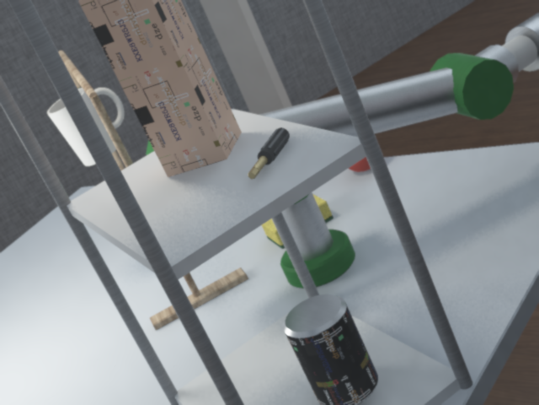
the screwdriver at (269, 150) range from camera (centimeters) ... 92
pixel (6, 305) depth (centimeters) ... 171
pixel (488, 126) camera range (centimeters) ... 336
camera-to-pixel (316, 177) distance (centimeters) ... 86
pixel (509, 95) z-depth (centimeters) ... 125
the can at (331, 350) camera depth (centimeters) ... 98
